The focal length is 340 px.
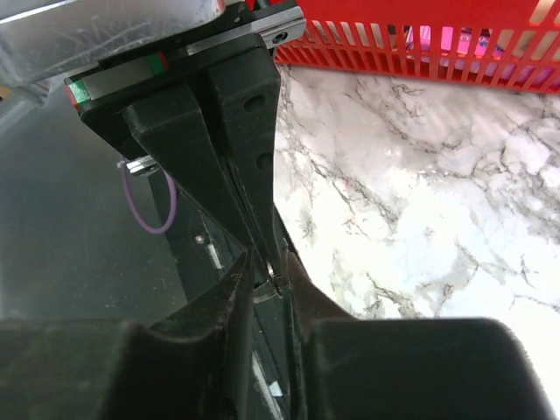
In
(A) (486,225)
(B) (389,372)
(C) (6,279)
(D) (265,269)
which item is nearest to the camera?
(B) (389,372)

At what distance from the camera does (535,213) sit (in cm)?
32.5

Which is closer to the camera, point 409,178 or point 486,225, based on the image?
point 486,225

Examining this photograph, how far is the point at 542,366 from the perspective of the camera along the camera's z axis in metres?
0.299

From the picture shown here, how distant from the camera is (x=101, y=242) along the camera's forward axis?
52.5 cm

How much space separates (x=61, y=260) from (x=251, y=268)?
21.83 inches

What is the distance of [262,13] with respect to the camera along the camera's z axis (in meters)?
0.115

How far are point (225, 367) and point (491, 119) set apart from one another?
1.279ft

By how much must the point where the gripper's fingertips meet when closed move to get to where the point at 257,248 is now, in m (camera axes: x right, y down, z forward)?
(-0.006, -0.002, 0.020)

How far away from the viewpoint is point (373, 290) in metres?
0.365

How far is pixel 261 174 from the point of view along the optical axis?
0.144 meters

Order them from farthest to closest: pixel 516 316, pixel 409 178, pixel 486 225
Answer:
pixel 409 178, pixel 486 225, pixel 516 316

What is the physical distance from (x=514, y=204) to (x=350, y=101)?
21.2 centimetres

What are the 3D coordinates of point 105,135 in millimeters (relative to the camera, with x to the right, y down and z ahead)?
(-59, -26, 114)

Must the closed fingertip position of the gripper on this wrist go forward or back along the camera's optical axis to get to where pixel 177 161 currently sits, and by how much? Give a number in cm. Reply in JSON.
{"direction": "back", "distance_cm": 3.2}

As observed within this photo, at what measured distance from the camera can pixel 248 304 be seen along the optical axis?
11.4 cm

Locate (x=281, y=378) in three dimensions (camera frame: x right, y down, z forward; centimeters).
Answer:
(-0.1, 18.6, 38.1)

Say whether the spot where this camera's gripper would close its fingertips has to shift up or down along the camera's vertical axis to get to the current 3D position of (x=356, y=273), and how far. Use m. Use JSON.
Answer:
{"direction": "down", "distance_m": 0.048}

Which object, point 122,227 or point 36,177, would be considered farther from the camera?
point 36,177

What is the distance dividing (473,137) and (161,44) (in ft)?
1.156

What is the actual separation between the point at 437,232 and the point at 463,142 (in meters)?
0.101

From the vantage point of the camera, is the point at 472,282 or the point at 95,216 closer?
the point at 472,282

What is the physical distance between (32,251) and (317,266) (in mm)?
505

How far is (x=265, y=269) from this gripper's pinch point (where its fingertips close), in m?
0.031

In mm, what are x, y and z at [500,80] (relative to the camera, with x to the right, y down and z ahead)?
(220, -132, 343)

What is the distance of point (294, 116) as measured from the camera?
44.7 centimetres

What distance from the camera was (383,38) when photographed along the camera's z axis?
0.325 metres
